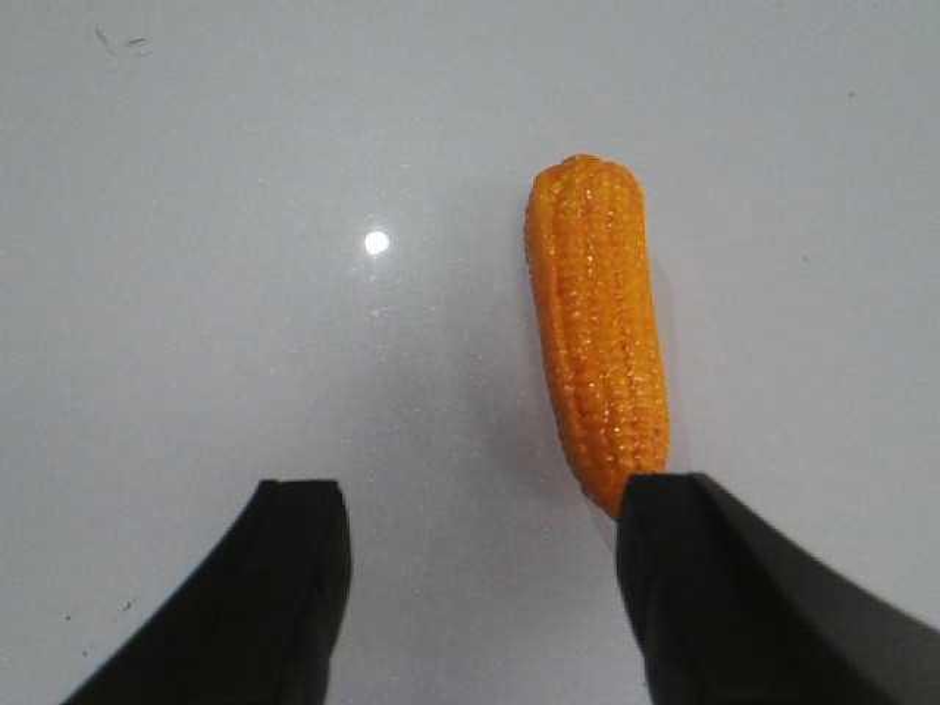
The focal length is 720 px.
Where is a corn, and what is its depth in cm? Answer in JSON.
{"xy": [585, 231], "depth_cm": 26.0}
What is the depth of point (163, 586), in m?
0.27
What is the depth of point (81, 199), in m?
0.34
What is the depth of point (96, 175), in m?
0.35
